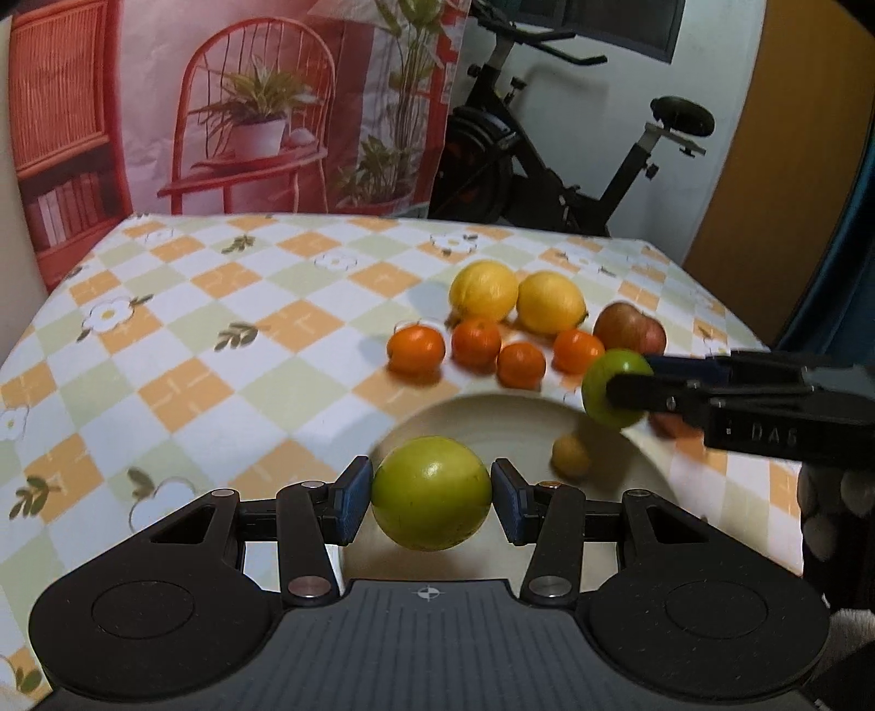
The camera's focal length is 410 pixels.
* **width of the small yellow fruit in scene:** 25 mm.
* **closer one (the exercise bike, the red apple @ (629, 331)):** The red apple.
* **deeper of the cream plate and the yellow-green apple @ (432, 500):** The cream plate.
